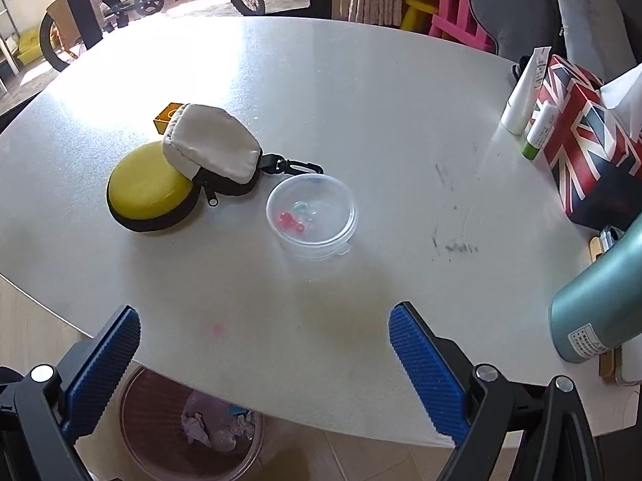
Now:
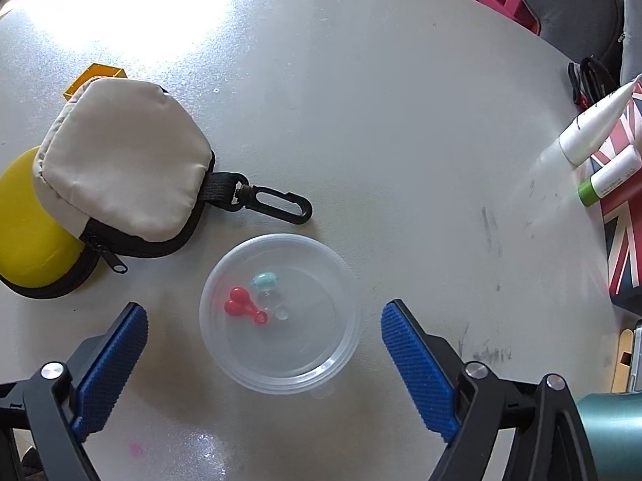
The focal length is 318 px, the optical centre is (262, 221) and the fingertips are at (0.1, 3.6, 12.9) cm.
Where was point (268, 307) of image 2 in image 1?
[303, 219]
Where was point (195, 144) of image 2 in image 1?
[250, 140]
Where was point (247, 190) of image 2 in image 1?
[284, 163]
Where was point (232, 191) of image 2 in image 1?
[275, 163]
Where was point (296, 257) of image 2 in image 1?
[317, 187]
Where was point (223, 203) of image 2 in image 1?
[270, 170]
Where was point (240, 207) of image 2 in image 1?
[281, 172]
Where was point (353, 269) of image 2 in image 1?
[352, 190]
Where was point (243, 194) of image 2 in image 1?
[282, 165]
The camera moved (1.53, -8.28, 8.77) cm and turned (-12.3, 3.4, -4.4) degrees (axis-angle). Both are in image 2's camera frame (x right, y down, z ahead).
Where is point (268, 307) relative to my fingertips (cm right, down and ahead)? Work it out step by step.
In image 1: (303, 219)
Lens distortion: small
Corrected for the turn = (303, 219) rotated by (12.3, -3.4, 4.4) degrees = (287, 152)
Shift in y = 152 - 307 = -155 px
Pixels from centre = 152 - 221 = -69 px
Depth = (focal length * move down - pixels from centre * move ahead) / shift = (318 * (-8.28) - (-69) * 8.77) / (-155) = (-2633.04 - (-605.13)) / (-155) = -2027.91 / (-155) = 13.1 cm
Right of the camera = (x - centre x) * depth / focal length = (268 - 262) * 13.1 / 318 = 0.2 cm
Down from the camera = (y - centre y) * depth / focal length = (307 - 221) * 13.1 / 318 = 3.5 cm
Offset = (right, down, depth) - fingertips = (0.2, 3.5, 13.1) - (0.1, 3.6, 12.9) = (0.1, -0.1, 0.2) cm
If I closed now, would that point be between the fingertips? yes
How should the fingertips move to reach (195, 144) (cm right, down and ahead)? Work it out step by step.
In image 1: (250, 140)
Lens distortion: small
Corrected for the turn = (250, 140) rotated by (12.3, -3.4, 4.4) degrees = (239, 60)
Shift in y = 60 - 144 = -84 px
Pixels from centre = 60 - 221 = -161 px
Depth = (focal length * move down - pixels from centre * move ahead) / shift = (318 * (-8.28) - (-161) * 8.77) / (-84) = (-2633.04 - (-1411.97)) / (-84) = -1221.07 / (-84) = 14.5 cm
Right of the camera ≈ -3.2 cm
Down from the camera ≈ -3.7 cm
Offset = (right, down, depth) - fingertips = (-3.2, -3.7, 14.5) - (0.1, 3.6, 12.9) = (-3.3, -7.3, 1.6) cm
If I closed now, would that point be between the fingertips? no
